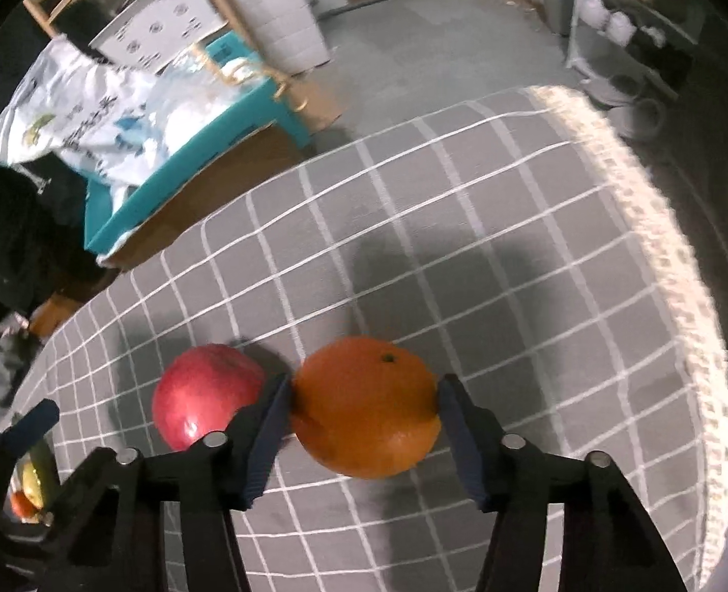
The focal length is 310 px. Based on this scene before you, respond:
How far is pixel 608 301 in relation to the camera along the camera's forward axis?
0.13 m

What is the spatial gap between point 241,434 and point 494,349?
12.5 centimetres

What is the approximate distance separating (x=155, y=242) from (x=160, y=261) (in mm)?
244

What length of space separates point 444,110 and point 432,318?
13.2 cm

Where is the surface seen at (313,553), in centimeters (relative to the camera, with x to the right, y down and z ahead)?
(-3.2, 16.1, 14.6)

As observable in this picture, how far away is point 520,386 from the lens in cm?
14.0

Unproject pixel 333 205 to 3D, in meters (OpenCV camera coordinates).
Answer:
(-0.018, -0.054, 0.180)

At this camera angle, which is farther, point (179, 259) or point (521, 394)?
point (179, 259)

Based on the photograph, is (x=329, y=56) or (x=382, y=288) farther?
(x=329, y=56)

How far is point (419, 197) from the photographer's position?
0.17 m

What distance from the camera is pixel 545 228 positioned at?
5.85 inches

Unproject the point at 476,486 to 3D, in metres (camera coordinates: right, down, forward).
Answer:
(0.029, 0.048, 0.066)

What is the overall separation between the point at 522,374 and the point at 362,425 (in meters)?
0.09

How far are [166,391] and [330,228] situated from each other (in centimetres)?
12.8

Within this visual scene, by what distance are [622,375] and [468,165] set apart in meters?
0.14

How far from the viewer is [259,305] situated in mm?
193

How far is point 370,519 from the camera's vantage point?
14.5 cm

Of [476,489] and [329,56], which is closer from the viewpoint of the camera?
[476,489]

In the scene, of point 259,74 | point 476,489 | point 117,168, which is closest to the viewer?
point 476,489

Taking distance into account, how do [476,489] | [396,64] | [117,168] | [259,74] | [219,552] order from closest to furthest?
1. [219,552]
2. [476,489]
3. [259,74]
4. [117,168]
5. [396,64]

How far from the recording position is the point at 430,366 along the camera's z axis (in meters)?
0.16

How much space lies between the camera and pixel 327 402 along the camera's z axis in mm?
107

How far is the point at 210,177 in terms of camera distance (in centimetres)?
35.4
